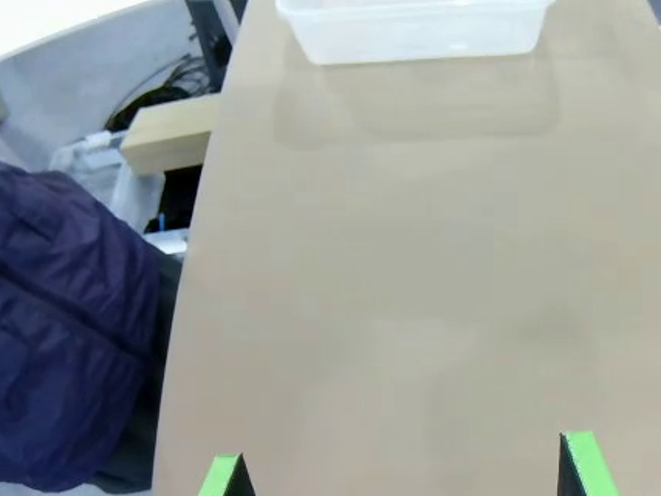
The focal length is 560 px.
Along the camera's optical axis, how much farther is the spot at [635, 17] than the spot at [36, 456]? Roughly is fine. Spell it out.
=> five inches
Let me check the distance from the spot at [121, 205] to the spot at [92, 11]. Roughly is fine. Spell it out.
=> thirty-four inches
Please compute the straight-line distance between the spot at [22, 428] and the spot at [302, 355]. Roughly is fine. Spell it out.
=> twelve inches
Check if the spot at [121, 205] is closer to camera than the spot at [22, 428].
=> no
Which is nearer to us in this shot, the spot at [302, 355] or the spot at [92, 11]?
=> the spot at [302, 355]
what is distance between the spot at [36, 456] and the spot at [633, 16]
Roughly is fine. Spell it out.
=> thirty-seven inches
